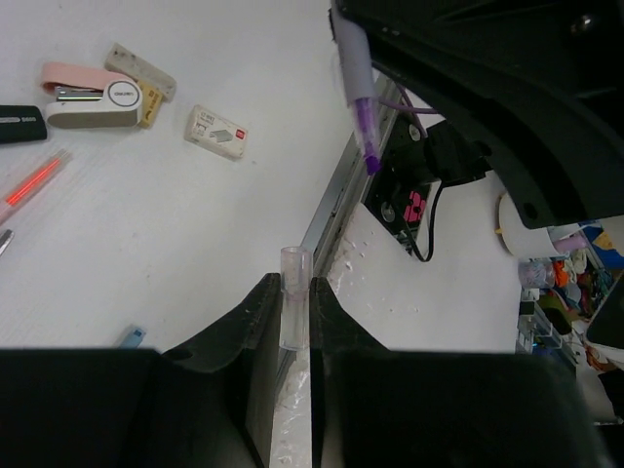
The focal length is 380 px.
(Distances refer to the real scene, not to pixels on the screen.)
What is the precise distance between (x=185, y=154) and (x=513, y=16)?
279mm

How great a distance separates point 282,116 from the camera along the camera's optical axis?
0.424 metres

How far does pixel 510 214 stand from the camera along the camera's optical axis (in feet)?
2.426

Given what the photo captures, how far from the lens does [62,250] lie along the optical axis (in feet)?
0.872

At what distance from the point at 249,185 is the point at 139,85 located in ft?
0.422

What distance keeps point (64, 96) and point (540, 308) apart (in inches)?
36.45

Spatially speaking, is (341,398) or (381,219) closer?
(341,398)

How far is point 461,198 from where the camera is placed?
26.90 inches

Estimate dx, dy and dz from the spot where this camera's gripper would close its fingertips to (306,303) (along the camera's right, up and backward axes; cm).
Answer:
(0.5, -0.8, 0.1)

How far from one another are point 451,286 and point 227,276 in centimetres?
41.0

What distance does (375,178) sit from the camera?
511 mm

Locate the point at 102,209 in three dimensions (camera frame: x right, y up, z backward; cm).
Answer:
(-15.6, 2.3, -28.7)

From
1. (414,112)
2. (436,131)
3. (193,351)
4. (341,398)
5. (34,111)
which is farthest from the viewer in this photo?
(414,112)

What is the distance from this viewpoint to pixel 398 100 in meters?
0.578

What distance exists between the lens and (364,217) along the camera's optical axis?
0.491m

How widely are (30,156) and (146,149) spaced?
8.2 centimetres

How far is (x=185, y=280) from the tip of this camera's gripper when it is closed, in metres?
0.200

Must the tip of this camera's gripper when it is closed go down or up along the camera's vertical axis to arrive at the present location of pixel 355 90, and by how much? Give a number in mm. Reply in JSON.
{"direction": "up", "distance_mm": 68}

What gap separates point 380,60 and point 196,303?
0.827ft

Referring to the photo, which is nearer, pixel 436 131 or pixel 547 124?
pixel 547 124

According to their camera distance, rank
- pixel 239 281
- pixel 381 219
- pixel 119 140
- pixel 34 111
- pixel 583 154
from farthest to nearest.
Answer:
pixel 381 219, pixel 239 281, pixel 119 140, pixel 34 111, pixel 583 154

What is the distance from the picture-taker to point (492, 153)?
15.3cm

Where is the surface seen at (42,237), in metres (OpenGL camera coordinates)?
(-0.182, 0.002, -0.259)

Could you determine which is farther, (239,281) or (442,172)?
(442,172)

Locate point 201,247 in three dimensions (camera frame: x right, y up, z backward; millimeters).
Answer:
(-94, -7, -337)

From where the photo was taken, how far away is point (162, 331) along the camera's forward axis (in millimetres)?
303

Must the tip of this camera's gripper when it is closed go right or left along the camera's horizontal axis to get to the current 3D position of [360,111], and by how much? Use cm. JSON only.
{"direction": "right", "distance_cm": 2.3}
